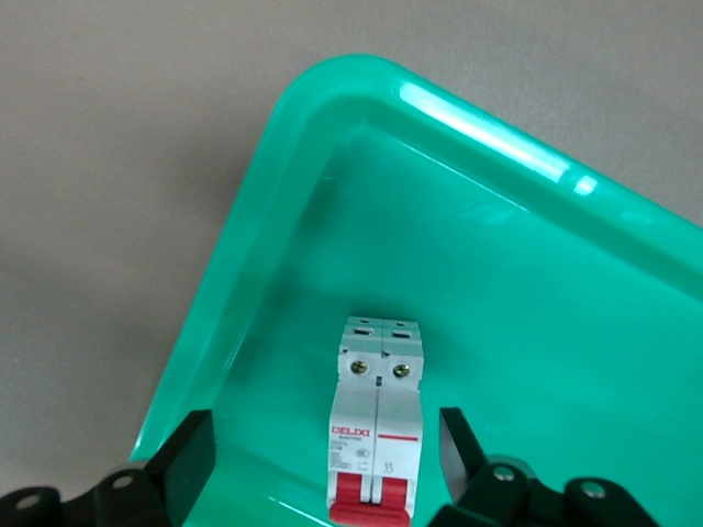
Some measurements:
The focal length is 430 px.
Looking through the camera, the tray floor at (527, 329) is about 8 inches away.
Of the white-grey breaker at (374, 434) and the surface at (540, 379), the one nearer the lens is the white-grey breaker at (374, 434).
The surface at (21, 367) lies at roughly 10 inches from the camera.
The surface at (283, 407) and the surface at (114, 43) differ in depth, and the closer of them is the surface at (114, 43).
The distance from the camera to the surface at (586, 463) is 9 inches.
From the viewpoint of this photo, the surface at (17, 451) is 10 inches away.
